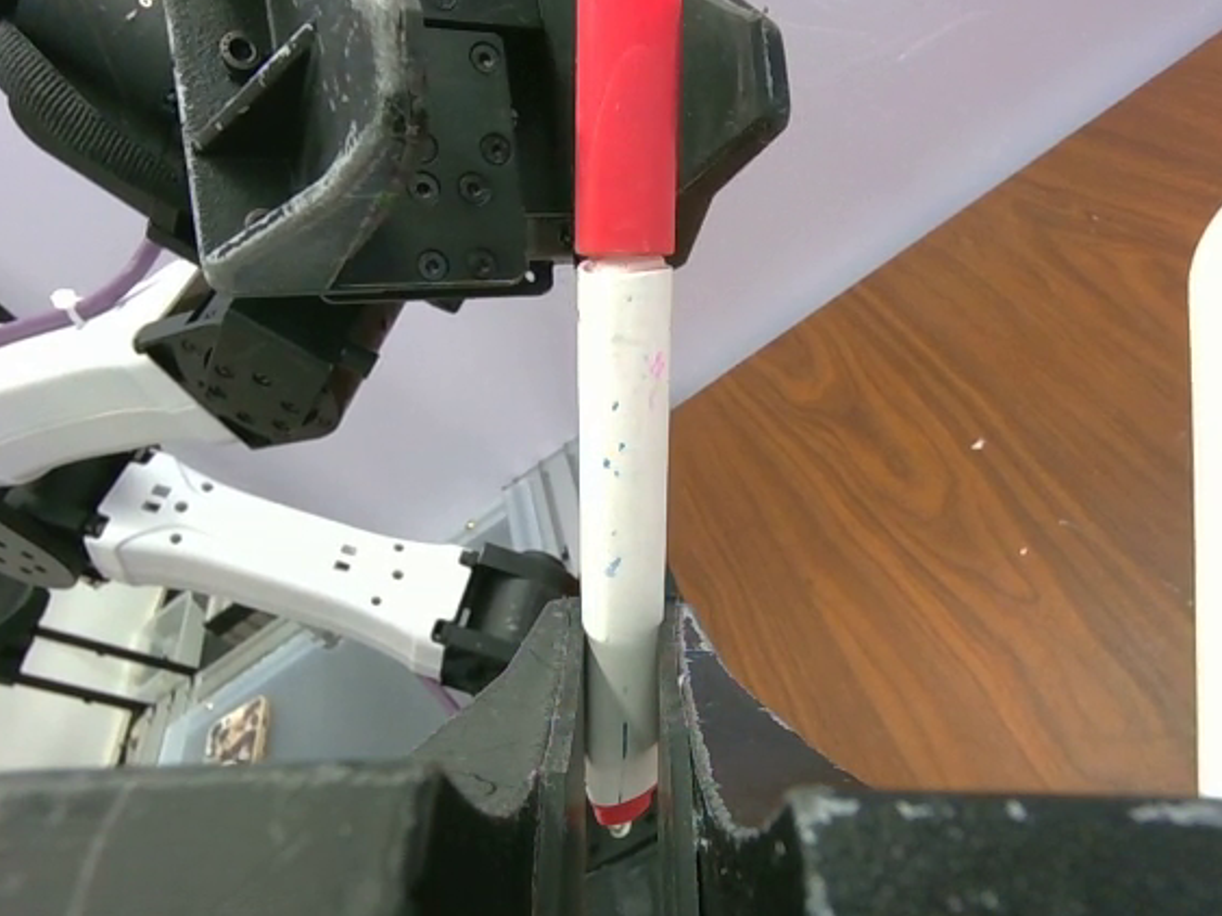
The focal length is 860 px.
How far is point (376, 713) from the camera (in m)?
0.71
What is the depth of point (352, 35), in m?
0.10
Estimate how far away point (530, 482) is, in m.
0.79
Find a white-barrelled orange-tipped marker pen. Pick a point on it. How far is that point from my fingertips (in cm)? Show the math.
Where the fingertips would meet: at (623, 619), depth ≈ 14.9 cm
White-barrelled orange-tipped marker pen: at (626, 20), depth ≈ 9.3 cm
Forward = object depth - fingertip depth = 9.3 - 14.9 = -5.6 cm
Right of the fingertips ≈ 0.1 cm
Down from the fingertips ≈ -7.2 cm
Straight-line distance = sqrt(forward^2 + right^2 + down^2) = sqrt((-5.6)^2 + 0.1^2 + (-7.2)^2) = 9.1 cm
